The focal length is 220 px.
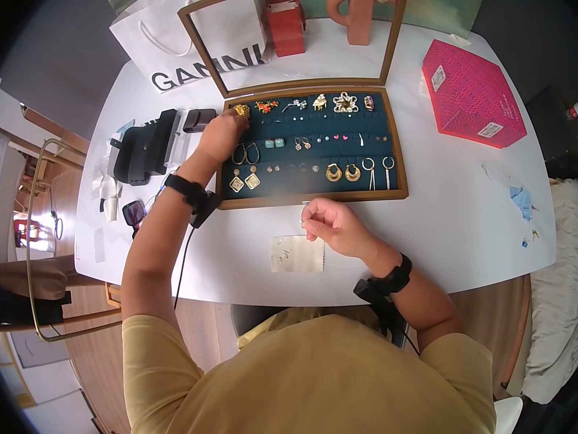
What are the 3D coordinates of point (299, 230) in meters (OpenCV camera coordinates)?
(0.019, 0.025, 0.396)

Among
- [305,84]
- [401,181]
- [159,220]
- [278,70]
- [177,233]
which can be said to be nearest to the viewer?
[159,220]

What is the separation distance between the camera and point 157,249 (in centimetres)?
27.2

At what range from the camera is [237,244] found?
415 mm

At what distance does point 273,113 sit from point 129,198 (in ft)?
1.370

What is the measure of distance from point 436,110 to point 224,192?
499 millimetres

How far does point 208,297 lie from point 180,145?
0.339 metres

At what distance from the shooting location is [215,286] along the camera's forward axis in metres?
0.405

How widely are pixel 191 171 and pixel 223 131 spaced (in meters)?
0.084

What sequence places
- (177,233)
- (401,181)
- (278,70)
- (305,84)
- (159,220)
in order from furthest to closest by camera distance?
(278,70)
(305,84)
(401,181)
(177,233)
(159,220)

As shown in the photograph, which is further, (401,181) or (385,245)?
(401,181)

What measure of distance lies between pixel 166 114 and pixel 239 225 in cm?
35.4

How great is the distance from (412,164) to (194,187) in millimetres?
403

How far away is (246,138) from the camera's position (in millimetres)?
416

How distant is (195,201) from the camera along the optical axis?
1.064 ft

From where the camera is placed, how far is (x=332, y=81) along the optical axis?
0.396 m

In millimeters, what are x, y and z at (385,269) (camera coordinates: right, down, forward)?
(145, 79, 306)

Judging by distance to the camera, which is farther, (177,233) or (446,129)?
(446,129)

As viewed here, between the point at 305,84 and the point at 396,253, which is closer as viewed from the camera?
the point at 396,253

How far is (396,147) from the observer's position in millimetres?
365

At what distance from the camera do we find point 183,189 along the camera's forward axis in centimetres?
30.7

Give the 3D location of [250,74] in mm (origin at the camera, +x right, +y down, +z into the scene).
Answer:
(-104, -358, 467)

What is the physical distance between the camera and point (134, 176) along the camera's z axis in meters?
0.456
